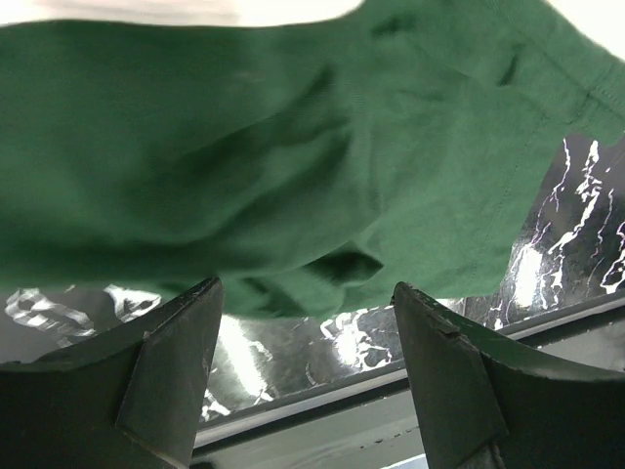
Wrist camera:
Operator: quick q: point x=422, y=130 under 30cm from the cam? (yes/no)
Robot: yes
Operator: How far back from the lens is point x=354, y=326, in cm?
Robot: approximately 27cm
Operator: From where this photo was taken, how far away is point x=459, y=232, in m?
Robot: approximately 0.24m
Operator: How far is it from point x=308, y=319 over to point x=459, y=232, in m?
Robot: approximately 0.11m
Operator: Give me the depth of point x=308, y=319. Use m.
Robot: approximately 0.25m
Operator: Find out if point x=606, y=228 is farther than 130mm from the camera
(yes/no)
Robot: yes
